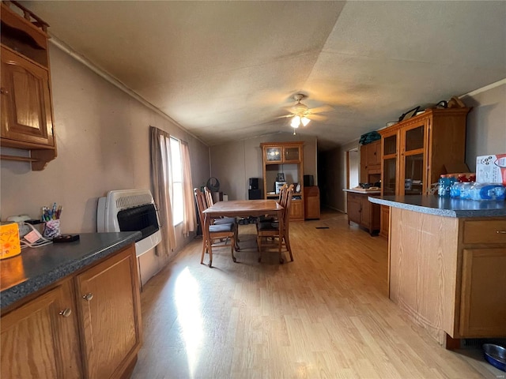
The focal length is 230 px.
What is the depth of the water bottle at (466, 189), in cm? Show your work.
Opposite edges: (468, 182), (464, 199)
Real span ≈ 14.6 cm
Span in the image = √((468 − 464)² + (199 − 182)²) = 17 px
Depth = focal length × real span / span in the image = 230 × 14.6 / 17 = 197.5 cm
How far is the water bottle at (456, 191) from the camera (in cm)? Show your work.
Opposite edges: (458, 181), (454, 198)
Real span ≈ 15.1 cm
Span in the image = √((458 − 454)² + (198 − 181)²) = 17 px
Depth = focal length × real span / span in the image = 230 × 15.1 / 17 = 204.3 cm
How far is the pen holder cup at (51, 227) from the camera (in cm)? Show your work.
Opposite edges: (52, 219), (52, 238)
Real span ≈ 10.9 cm
Span in the image = 238 − 219 = 19 px
Depth = focal length × real span / span in the image = 230 × 10.9 / 19 = 131.9 cm
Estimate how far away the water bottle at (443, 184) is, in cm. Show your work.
Opposite edges: (444, 174), (443, 197)
Real span ≈ 20.8 cm
Span in the image = √((444 − 443)² + (197 − 174)²) = 23 px
Depth = focal length × real span / span in the image = 230 × 20.8 / 23 = 208.0 cm
